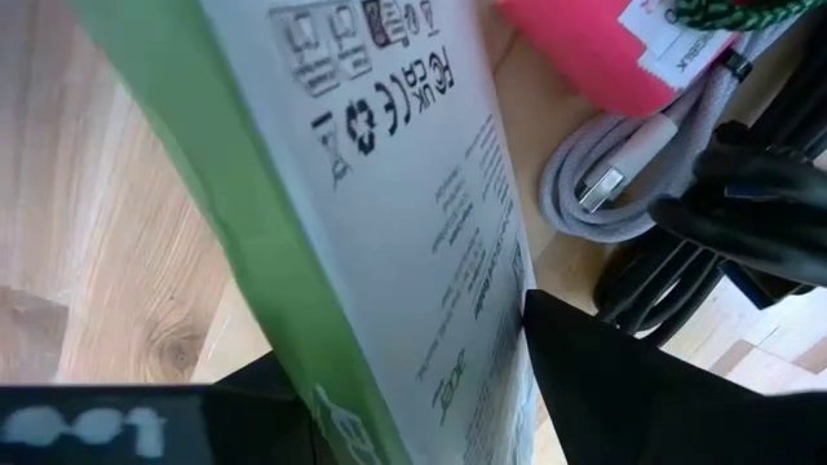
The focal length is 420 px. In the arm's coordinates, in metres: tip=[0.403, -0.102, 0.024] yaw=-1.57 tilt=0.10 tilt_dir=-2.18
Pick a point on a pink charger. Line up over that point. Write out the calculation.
Pink charger: pixel (618, 45)
Going straight down, the gripper lands at: (455, 309)
Offset right in the image ≈ 0.029 m
Offset up in the image ≈ 0.063 m
Image right, in the arm's axes = (cos(yaw), sin(yaw)) = (cos(-1.57), sin(-1.57)) = (0.001, -1.000)
Image up, in the arm's axes = (-sin(yaw), cos(yaw)) = (1.000, 0.001)
Move = offset right × image right + offset up × image up = 0.029 × (0.001, -1.000) + 0.063 × (1.000, 0.001) = (0.063, -0.029) m
New position = tip + move = (0.403, -0.102) + (0.063, -0.029) = (0.466, -0.131) m
Distance to move = √(0.063² + (-0.029)²) = 0.069 m
Lined up before the move (within 0.02 m)? 0.069 ≥ 0.02, so no
